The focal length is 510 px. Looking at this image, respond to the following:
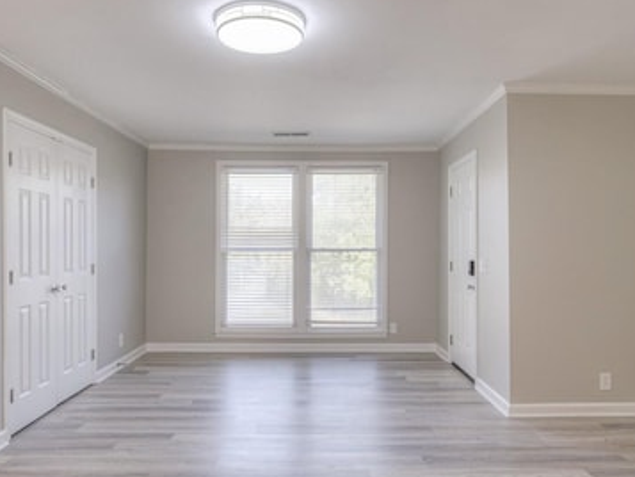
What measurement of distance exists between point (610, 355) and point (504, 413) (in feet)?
3.01

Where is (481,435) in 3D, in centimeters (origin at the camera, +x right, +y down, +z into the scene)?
(112, 135, 344)

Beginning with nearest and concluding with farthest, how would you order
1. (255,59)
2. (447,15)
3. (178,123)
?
1. (447,15)
2. (255,59)
3. (178,123)

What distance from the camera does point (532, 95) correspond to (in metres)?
3.88

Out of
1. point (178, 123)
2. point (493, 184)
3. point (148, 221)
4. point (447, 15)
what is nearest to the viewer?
point (447, 15)

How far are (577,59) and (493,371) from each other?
242cm

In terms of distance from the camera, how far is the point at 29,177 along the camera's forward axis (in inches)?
143

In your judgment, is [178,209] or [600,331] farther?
[178,209]

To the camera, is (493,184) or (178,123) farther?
(178,123)

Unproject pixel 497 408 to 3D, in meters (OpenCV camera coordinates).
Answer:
(1.42, 1.35, 3.98)

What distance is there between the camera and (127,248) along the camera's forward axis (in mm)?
5525

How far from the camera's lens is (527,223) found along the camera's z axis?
385 cm

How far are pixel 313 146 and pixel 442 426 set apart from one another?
11.8 feet

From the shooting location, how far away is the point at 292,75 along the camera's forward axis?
3.66 metres

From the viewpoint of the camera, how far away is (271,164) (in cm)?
616

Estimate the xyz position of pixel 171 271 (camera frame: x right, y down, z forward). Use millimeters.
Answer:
(-1763, 406, 6146)

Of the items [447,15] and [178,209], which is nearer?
[447,15]

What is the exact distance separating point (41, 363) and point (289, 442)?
1.99 m

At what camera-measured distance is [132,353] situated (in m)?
5.68

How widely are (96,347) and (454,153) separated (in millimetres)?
4103

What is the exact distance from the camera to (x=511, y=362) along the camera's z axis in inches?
150

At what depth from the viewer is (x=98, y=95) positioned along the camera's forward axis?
418cm

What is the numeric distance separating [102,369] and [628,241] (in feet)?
15.5
